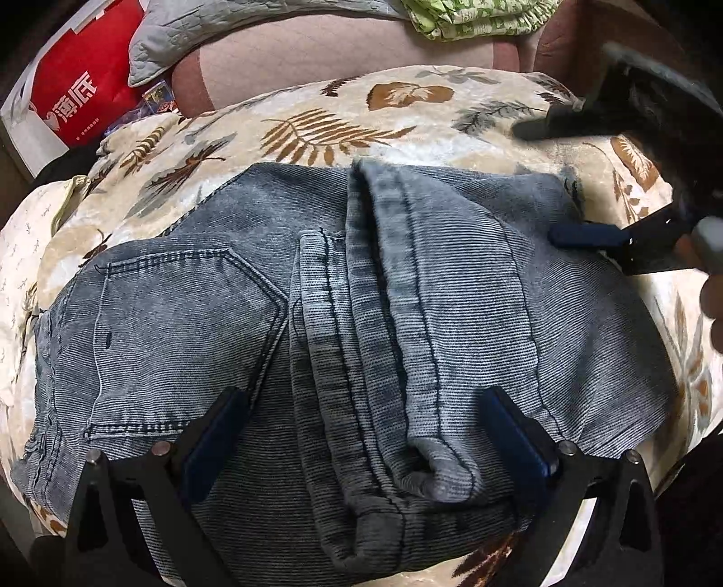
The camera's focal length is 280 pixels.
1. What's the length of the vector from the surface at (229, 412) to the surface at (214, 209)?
About 15.4 cm
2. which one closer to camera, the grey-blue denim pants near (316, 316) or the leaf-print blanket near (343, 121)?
The grey-blue denim pants
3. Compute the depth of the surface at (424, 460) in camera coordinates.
About 8.5 cm
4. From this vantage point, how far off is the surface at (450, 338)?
About 10.2 cm
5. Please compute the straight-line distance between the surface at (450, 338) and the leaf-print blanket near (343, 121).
About 26.9 cm
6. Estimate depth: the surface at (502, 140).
About 21.8 cm
